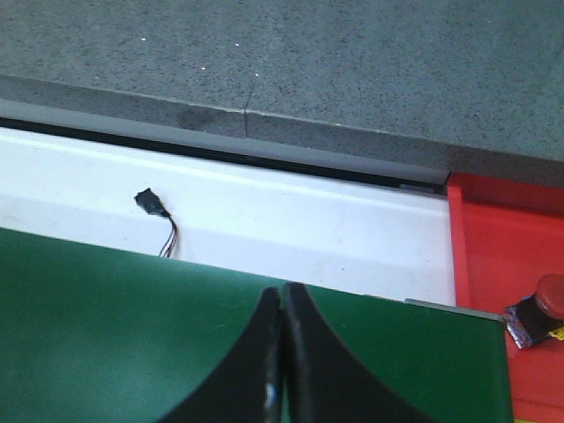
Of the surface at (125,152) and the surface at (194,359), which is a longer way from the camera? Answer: the surface at (125,152)
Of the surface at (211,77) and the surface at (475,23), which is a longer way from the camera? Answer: the surface at (475,23)
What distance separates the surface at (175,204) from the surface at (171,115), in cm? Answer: 9.6 cm
